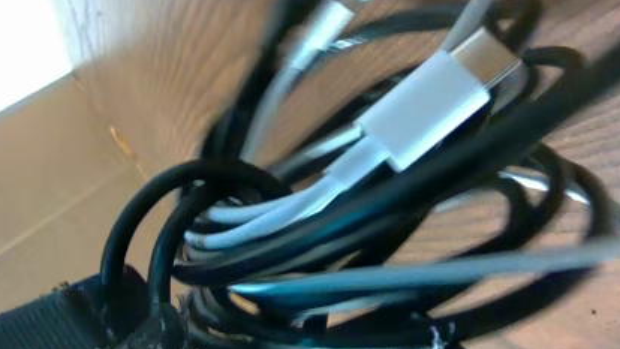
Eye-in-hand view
Tell me the distance from the camera to the spot at 62,105.
About 90.3 centimeters.
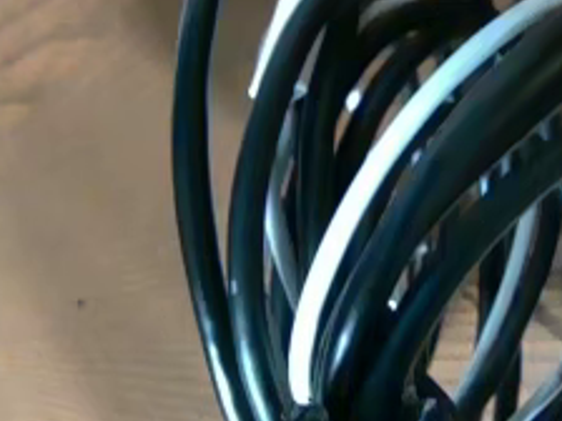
Tell me the distance from the camera to the spot at 156,46.
About 27.6 centimeters.
